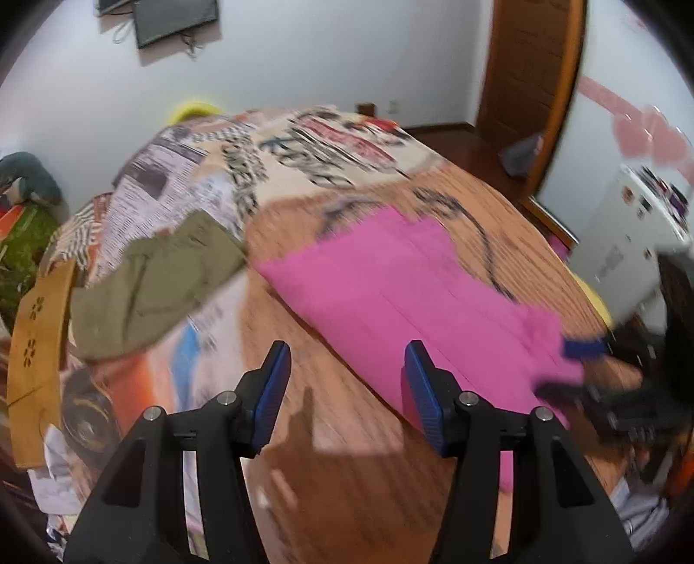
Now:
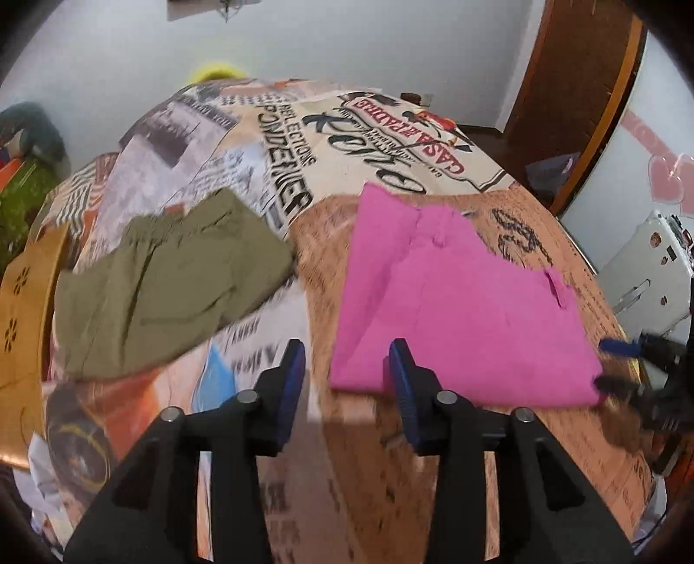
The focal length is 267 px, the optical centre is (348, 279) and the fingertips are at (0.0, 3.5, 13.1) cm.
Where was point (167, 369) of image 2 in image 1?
[157, 345]
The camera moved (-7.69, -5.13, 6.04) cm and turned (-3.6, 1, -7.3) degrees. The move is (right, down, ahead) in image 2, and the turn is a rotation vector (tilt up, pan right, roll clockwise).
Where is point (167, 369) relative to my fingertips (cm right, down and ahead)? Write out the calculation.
Same point in image 1: (157, 345)
Lens distortion: too large to triangulate
Depth: about 19.9 cm
Right of the camera: about -17.0 cm
Down from the camera: about 8.5 cm
From the fingertips = (right, down, depth) - fingertips = (-17.0, 8.5, 19.9) - (0.0, 3.5, 13.1) = (-17.0, 5.0, 6.8) cm
Between the fingers? no
